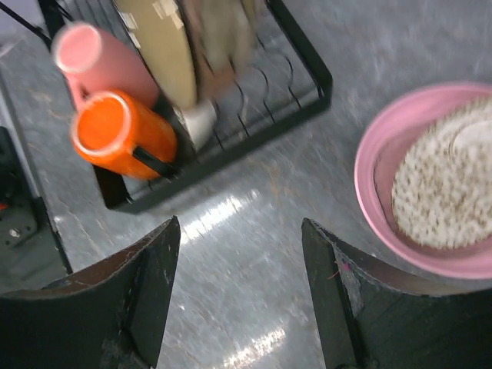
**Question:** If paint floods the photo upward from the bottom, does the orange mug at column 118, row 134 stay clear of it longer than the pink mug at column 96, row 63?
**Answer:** no

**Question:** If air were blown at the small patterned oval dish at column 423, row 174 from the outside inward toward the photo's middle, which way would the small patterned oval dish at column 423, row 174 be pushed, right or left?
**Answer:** left

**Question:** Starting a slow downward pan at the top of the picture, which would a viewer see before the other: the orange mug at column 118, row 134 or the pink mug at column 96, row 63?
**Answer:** the pink mug

